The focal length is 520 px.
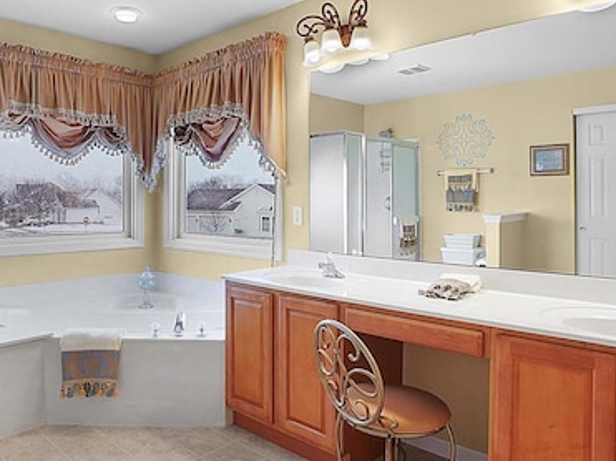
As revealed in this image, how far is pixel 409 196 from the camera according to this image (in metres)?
2.69

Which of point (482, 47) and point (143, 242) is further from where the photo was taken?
point (143, 242)

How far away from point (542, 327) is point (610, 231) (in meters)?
0.62

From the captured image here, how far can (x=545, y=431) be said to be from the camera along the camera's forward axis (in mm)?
1798

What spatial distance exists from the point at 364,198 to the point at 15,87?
7.99 feet

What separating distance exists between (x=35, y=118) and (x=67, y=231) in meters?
0.89

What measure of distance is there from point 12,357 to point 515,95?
2.87 m

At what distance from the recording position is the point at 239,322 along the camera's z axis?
2.81 m

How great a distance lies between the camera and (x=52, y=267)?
372 centimetres

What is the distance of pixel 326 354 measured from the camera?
210 centimetres

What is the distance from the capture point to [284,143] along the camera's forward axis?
3.21m

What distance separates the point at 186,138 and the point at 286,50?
1130 mm

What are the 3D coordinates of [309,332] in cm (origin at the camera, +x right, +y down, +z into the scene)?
(0, 48, 247)

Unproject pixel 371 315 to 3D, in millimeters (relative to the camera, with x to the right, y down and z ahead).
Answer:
(258, 355, 2225)

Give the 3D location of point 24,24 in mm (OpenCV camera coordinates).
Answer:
(-1965, -1429, 3353)

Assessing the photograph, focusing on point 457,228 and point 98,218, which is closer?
point 457,228

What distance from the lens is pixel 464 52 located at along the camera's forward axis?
249 centimetres

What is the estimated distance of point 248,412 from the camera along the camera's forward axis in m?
2.79

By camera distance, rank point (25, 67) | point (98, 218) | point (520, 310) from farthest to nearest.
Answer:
1. point (98, 218)
2. point (25, 67)
3. point (520, 310)

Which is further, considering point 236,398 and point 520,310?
point 236,398

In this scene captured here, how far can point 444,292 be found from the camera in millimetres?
2261

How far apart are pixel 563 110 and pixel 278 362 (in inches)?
68.1

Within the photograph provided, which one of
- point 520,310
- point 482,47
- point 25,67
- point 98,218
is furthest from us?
point 98,218
